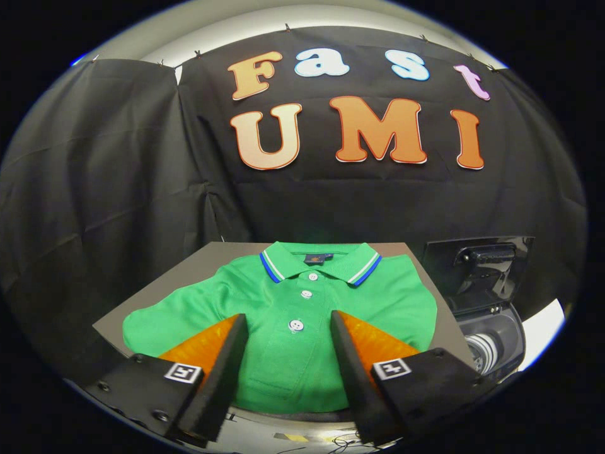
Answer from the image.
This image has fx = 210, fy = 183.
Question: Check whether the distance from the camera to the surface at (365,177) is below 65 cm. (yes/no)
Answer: No

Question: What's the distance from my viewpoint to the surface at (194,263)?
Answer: Roughly 32.9 cm

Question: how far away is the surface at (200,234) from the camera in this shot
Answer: Roughly 93.5 cm

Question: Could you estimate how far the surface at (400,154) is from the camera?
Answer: Roughly 73.6 cm

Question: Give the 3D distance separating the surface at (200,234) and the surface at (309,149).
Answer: Roughly 68.6 cm

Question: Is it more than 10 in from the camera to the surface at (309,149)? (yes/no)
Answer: Yes

